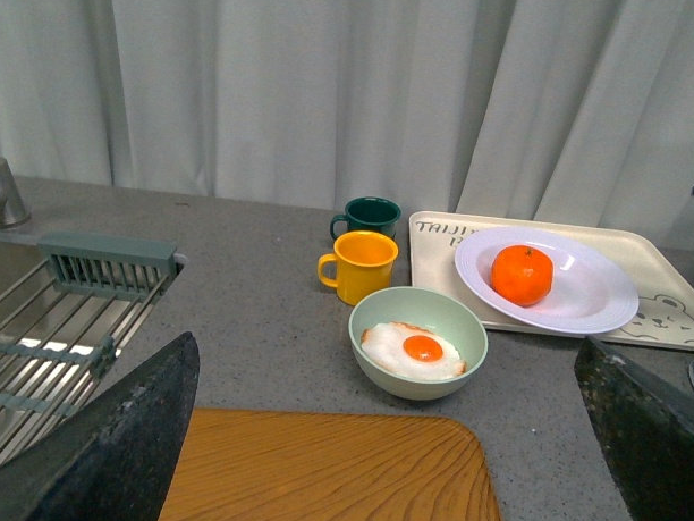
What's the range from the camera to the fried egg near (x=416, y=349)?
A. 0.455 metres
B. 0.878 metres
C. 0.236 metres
A. 0.455 metres
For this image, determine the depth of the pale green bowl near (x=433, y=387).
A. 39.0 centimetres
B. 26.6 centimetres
A. 39.0 centimetres
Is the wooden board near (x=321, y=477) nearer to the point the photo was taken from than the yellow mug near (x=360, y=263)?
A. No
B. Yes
B. Yes
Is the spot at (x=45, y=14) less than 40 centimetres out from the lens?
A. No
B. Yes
A. No
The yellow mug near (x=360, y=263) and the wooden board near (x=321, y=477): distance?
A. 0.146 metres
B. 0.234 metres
B. 0.234 metres
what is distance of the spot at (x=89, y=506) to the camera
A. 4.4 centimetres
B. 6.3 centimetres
B. 6.3 centimetres
